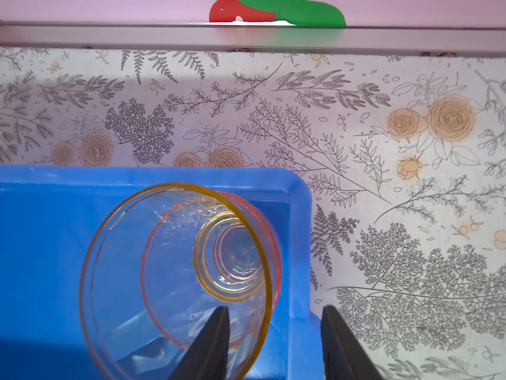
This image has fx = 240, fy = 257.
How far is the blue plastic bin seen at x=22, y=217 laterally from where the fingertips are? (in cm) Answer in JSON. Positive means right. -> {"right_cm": -27.3}
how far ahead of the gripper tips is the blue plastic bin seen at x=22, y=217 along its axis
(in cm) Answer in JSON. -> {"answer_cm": 15.8}
